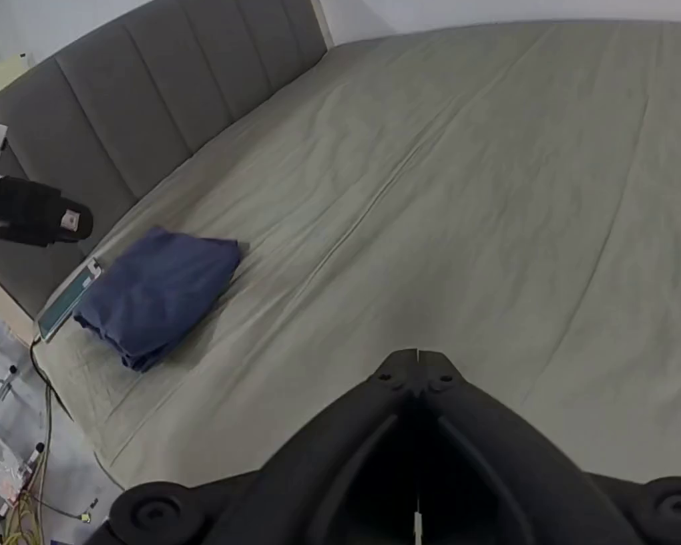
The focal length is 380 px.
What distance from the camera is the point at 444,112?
0.542m

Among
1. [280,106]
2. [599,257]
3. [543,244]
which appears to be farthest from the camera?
[280,106]

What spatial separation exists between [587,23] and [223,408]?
1048 millimetres

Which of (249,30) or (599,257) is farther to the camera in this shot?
(249,30)

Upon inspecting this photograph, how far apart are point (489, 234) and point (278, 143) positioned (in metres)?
0.459

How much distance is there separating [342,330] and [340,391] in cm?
6.0

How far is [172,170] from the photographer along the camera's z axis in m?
0.776

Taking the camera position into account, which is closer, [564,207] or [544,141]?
[564,207]

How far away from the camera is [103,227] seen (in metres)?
0.674

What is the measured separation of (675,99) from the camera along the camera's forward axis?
361 millimetres

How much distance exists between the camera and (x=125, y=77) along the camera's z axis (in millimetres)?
628

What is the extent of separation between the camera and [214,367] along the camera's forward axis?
37.0 cm

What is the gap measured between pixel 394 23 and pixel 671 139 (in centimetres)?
91.7

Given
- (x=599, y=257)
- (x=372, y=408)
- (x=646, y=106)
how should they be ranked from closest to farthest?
(x=372, y=408) → (x=599, y=257) → (x=646, y=106)

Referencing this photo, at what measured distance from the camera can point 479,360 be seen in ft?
0.909

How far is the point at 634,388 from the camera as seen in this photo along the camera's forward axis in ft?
0.682

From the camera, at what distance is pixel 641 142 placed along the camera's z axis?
0.340 m

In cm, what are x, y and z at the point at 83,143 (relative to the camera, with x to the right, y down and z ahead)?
(-50.1, -20.9, 59.8)

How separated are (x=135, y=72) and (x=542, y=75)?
0.793 meters

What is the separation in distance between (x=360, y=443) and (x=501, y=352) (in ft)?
0.768

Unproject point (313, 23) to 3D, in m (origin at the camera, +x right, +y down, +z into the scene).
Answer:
(-0.113, -0.753, 1.003)

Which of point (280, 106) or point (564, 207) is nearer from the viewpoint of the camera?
point (564, 207)

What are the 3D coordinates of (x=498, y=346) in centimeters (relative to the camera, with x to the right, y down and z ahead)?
(12.0, 6.2, 27.8)
